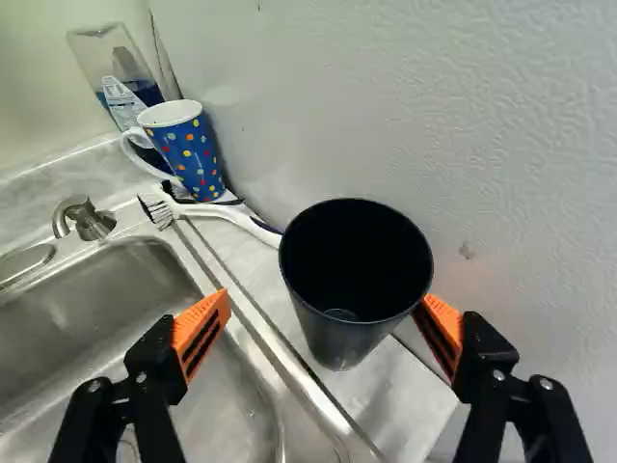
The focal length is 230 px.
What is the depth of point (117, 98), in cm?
32.4
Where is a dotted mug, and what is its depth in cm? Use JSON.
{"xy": [174, 127], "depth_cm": 30.3}
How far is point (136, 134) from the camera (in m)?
0.324
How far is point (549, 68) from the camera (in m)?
0.076
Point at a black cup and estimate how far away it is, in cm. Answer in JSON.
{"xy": [357, 260], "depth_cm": 19.2}
